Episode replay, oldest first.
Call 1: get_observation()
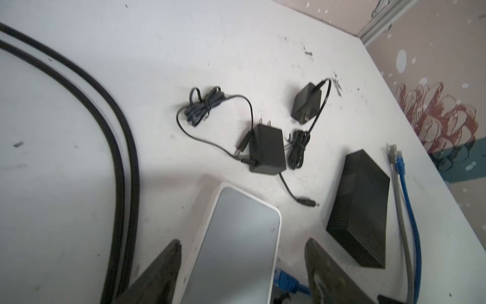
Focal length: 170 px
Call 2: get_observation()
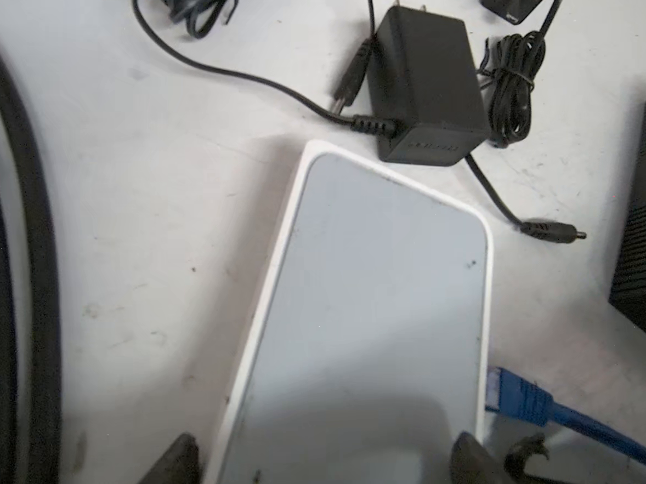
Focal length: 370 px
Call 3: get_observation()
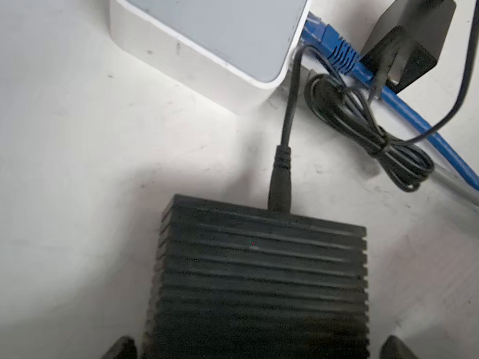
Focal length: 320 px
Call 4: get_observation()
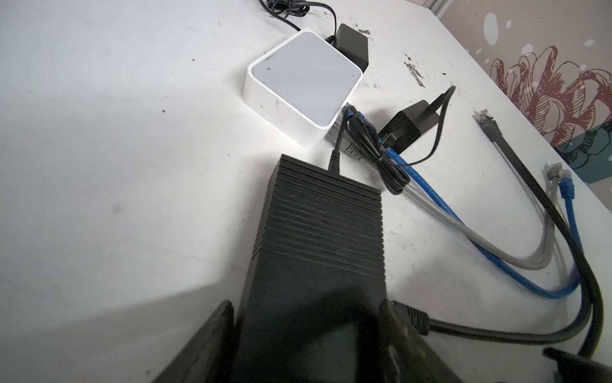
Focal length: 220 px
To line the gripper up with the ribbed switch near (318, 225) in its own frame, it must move 2.6 centimeters up.
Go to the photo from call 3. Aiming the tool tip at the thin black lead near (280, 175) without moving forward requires 1.0 centimeters right and 3.4 centimeters up.
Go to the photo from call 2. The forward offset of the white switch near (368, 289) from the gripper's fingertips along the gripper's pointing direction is 2.4 centimeters.
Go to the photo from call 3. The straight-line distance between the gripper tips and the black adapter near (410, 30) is 13.8 centimeters.
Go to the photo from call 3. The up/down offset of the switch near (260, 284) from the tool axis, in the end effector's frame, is 2.0 centimeters up.
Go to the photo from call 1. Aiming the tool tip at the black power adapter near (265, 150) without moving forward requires 2.7 centimeters right and 0.3 centimeters up.
